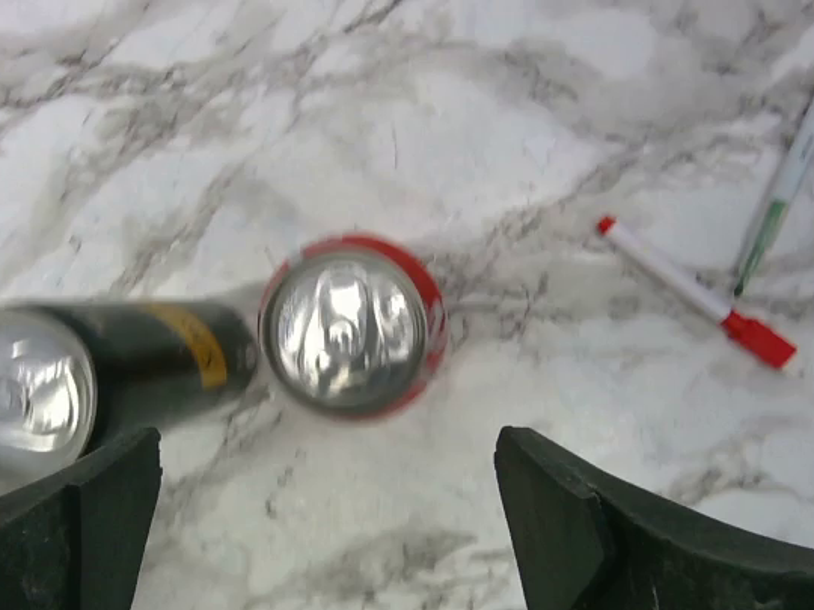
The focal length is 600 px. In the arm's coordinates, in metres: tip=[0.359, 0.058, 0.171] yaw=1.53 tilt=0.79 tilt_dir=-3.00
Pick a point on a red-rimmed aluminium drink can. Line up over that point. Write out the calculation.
Red-rimmed aluminium drink can: pixel (351, 324)
Going straight down, the gripper lands at: (356, 407)
Gap right in the picture ≈ 0.000 m
Gap up in the picture ≈ 0.027 m
Picture right, in the arm's axes = (cos(yaw), sin(yaw)) = (cos(1.53), sin(1.53)) = (0.041, 0.999)
Picture up, in the arm's axes = (-sin(yaw), cos(yaw)) = (-0.999, 0.041)
Move = gap right × picture right + gap up × picture up = 0.000 × (0.041, 0.999) + 0.027 × (-0.999, 0.041) = (-0.027, 0.001) m
New position = tip + move = (0.359, 0.058) + (-0.027, 0.001) = (0.332, 0.059) m
Length of the move = √((-0.027)² + 0.001²) = 0.027 m
Lined up to begin with (within 0.02 m)? 0.027 ≥ 0.02, so no
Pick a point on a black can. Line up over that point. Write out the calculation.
Black can: pixel (33, 383)
Going straight down, the gripper lands at: (356, 407)
Gap right in the picture ≈ -0.087 m
Gap up in the picture ≈ 0.011 m
Picture right, in the arm's axes = (cos(yaw), sin(yaw)) = (cos(1.53), sin(1.53)) = (0.041, 0.999)
Picture up, in the arm's axes = (-sin(yaw), cos(yaw)) = (-0.999, 0.041)
Move = gap right × picture right + gap up × picture up = -0.087 × (0.041, 0.999) + 0.011 × (-0.999, 0.041) = (-0.015, -0.086) m
New position = tip + move = (0.359, 0.058) + (-0.015, -0.086) = (0.344, -0.028) m
Length of the move = √((-0.015)² + (-0.086)²) = 0.087 m
Lined up to begin with (within 0.02 m)? 0.087 ≥ 0.02, so no
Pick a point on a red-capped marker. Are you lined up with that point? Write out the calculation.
Red-capped marker: pixel (743, 330)
Going straight down, the gripper lands at: (356, 407)
Gap right in the picture ≈ 0.162 m
Gap up in the picture ≈ 0.022 m
Picture right, in the arm's axes = (cos(yaw), sin(yaw)) = (cos(1.53), sin(1.53)) = (0.041, 0.999)
Picture up, in the arm's axes = (-sin(yaw), cos(yaw)) = (-0.999, 0.041)
Move = gap right × picture right + gap up × picture up = 0.162 × (0.041, 0.999) + 0.022 × (-0.999, 0.041) = (-0.015, 0.163) m
New position = tip + move = (0.359, 0.058) + (-0.015, 0.163) = (0.344, 0.221) m
Length of the move = √((-0.015)² + 0.163²) = 0.164 m
Lined up (within 0.02 m)? 0.164 ≥ 0.02, so no
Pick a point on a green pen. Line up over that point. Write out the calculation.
Green pen: pixel (771, 219)
Going straight down, the gripper lands at: (356, 407)
Gap right in the picture ≈ 0.172 m
Gap up in the picture ≈ 0.072 m
Picture right, in the arm's axes = (cos(yaw), sin(yaw)) = (cos(1.53), sin(1.53)) = (0.041, 0.999)
Picture up, in the arm's axes = (-sin(yaw), cos(yaw)) = (-0.999, 0.041)
Move = gap right × picture right + gap up × picture up = 0.172 × (0.041, 0.999) + 0.072 × (-0.999, 0.041) = (-0.065, 0.175) m
New position = tip + move = (0.359, 0.058) + (-0.065, 0.175) = (0.294, 0.233) m
Length of the move = √((-0.065)² + 0.175²) = 0.187 m
Lined up to begin with (within 0.02 m)? 0.187 ≥ 0.02, so no
